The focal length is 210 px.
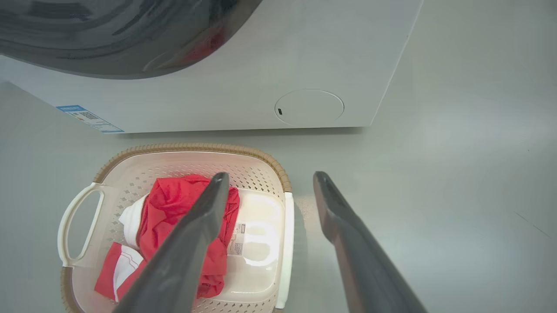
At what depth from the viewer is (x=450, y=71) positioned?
1.302 ft

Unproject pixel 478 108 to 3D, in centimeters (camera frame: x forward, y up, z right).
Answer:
(36.3, 11.3, 35.1)

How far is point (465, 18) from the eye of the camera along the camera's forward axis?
17.84 inches

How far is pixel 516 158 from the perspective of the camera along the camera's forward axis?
1.062 feet

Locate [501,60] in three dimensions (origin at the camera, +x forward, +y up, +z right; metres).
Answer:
(0.400, 0.223, 0.440)

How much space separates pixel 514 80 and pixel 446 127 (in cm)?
19.1

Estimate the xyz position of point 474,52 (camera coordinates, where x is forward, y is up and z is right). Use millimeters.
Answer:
(414, 243, 394)

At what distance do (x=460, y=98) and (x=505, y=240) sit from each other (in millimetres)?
247

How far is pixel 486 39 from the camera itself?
0.42 m

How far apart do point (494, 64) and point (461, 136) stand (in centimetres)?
20.2

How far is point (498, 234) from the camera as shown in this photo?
0.929ft

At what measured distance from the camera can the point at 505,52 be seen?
15.91 inches

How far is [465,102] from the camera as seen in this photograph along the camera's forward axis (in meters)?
0.37

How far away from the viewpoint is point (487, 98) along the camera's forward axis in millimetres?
370

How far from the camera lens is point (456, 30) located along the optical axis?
441 millimetres
